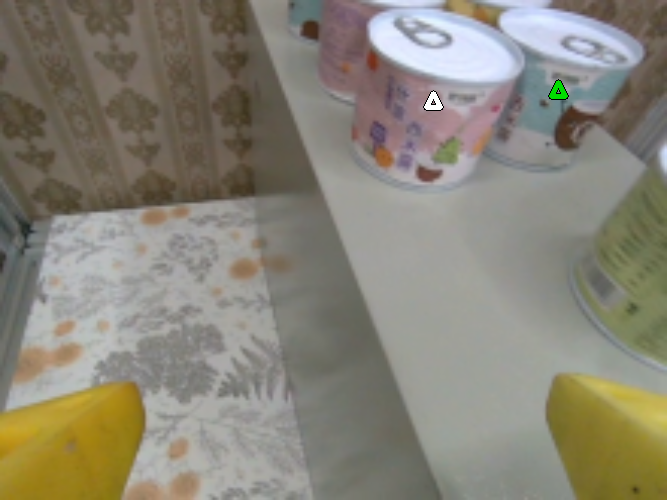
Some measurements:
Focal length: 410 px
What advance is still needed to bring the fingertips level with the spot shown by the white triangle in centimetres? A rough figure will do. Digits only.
11
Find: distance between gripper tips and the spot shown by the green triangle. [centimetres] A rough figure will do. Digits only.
19
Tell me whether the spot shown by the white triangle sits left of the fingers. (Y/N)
N
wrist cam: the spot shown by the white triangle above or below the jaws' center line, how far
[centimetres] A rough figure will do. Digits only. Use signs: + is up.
5
